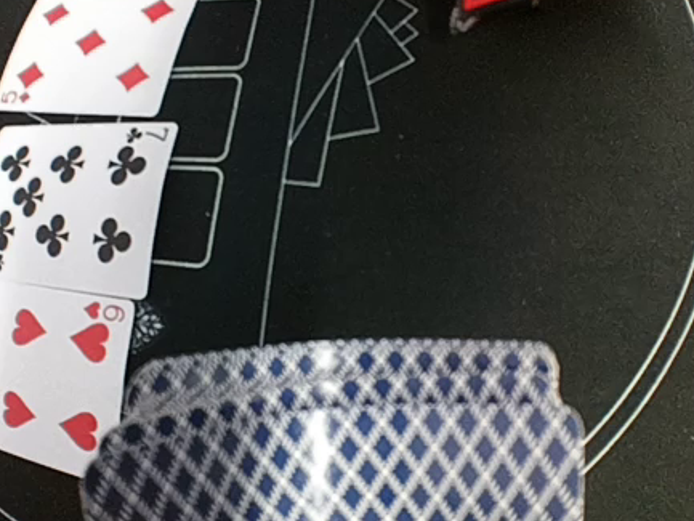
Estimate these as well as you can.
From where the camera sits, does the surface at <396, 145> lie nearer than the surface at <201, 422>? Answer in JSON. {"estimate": false}
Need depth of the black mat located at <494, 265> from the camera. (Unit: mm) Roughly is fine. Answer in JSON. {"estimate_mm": 155}
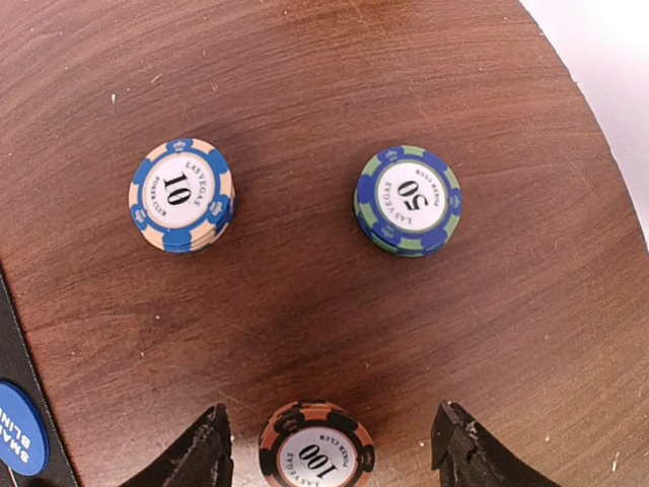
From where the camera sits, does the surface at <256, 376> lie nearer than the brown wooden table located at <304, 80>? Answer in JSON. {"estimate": true}
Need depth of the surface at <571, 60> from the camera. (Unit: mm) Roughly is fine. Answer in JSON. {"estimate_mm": 162}
